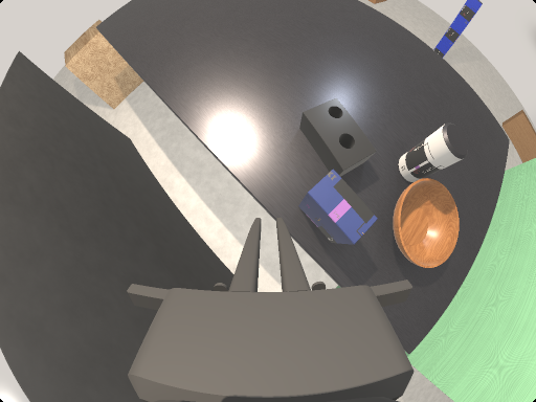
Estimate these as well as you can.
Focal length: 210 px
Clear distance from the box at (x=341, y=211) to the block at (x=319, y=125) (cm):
3.1
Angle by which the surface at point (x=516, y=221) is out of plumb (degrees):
0
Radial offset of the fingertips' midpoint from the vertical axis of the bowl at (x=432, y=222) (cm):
24.4
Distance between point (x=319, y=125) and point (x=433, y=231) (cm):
27.3
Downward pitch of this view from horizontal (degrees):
80
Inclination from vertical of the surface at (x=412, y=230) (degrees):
90
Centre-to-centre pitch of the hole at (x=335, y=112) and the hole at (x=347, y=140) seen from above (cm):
5.1
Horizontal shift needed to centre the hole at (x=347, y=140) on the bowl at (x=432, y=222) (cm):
18.3
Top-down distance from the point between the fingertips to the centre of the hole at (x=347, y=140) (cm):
16.4
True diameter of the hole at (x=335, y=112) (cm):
2.4
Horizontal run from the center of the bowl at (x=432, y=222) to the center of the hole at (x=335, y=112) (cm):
22.6
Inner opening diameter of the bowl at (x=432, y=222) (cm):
13.1
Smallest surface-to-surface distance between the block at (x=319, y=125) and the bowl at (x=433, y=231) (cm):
7.2
